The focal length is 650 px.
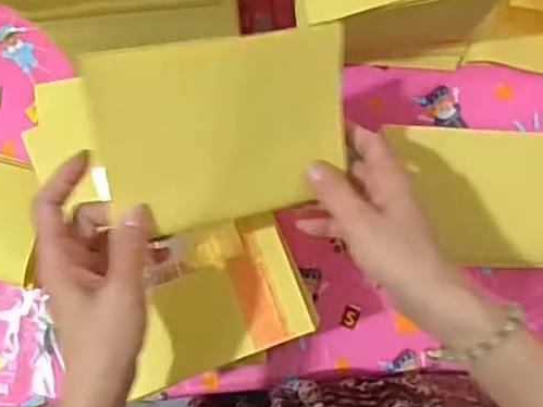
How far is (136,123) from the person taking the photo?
389mm

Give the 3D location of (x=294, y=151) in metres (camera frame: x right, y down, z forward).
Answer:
(0.014, -0.033, 0.423)

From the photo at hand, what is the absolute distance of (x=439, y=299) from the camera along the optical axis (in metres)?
0.38

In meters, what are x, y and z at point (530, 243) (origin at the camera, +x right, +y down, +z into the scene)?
(0.222, 0.035, 0.572)

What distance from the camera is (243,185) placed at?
418 mm

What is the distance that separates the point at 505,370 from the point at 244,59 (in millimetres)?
239

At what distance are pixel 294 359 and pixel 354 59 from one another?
301mm

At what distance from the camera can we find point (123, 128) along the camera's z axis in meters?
0.39

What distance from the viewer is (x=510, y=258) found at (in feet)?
1.86

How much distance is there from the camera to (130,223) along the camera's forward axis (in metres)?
0.39

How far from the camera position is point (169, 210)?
1.328ft

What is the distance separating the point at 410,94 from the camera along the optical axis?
0.65m

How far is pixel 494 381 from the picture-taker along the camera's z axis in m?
0.38

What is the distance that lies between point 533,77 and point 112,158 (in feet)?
1.49

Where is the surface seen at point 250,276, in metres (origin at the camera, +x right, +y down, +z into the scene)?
(-0.017, 0.057, 0.494)
